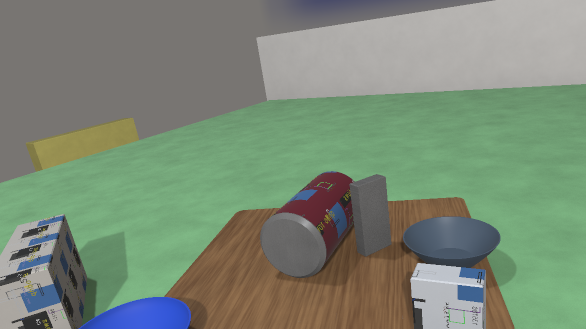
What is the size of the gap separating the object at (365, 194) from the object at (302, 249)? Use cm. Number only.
0.9
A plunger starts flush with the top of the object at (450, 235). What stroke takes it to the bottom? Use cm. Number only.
2.4
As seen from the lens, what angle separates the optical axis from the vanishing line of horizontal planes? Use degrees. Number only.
16
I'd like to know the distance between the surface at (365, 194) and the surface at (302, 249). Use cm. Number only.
7.8
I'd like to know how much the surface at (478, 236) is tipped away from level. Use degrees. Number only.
50
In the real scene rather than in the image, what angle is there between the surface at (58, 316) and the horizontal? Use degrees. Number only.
90
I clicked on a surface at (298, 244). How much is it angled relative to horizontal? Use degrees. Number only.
90
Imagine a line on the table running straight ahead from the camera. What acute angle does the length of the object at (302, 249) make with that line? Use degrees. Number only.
28
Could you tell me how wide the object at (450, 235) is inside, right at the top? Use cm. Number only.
8.0
